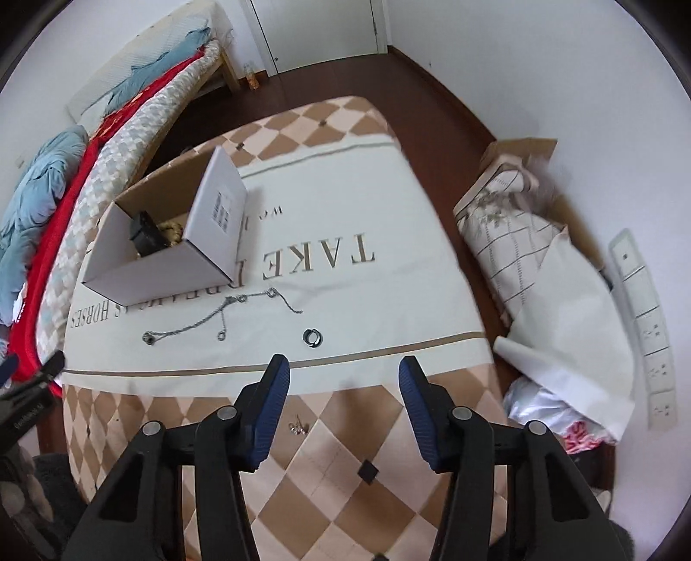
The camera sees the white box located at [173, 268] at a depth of 7.4 inches.
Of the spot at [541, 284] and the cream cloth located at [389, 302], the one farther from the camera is the spot at [541, 284].
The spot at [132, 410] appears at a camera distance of 7.5 inches.
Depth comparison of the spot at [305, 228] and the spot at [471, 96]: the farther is the spot at [471, 96].
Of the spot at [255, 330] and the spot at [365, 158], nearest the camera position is the spot at [255, 330].
